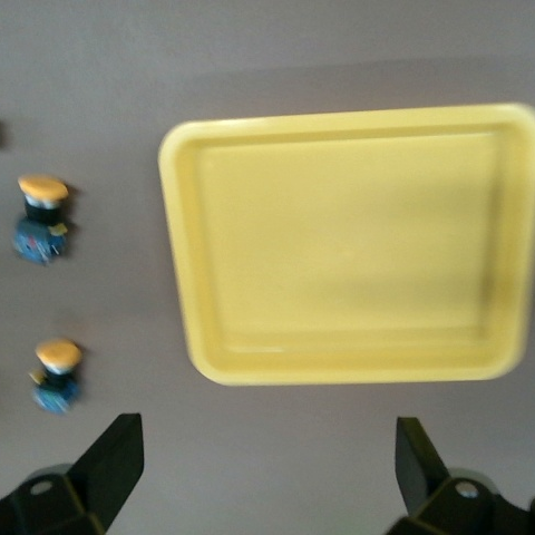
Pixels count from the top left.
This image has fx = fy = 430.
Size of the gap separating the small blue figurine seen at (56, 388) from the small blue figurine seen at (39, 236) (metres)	0.102
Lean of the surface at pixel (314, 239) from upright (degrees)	90
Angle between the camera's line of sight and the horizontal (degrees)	68
